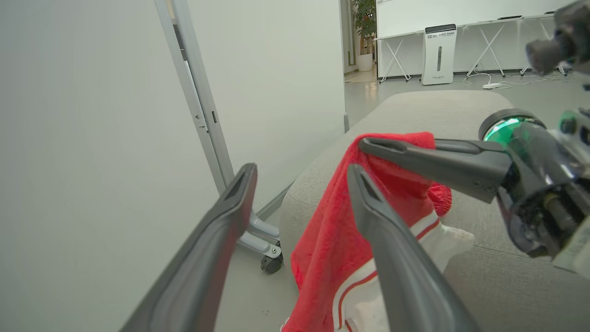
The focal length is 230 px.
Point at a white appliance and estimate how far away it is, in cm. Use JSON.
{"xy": [439, 35], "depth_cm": 274.4}
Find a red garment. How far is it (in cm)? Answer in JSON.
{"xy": [330, 254], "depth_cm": 14.4}
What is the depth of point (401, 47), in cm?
346.3
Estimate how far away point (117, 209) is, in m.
0.502
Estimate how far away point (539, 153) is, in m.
0.110
